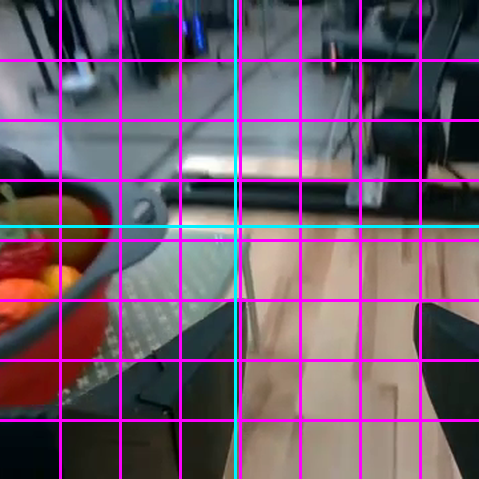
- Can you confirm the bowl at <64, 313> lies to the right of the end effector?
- no
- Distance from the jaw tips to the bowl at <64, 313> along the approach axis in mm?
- roughly 76 millimeters
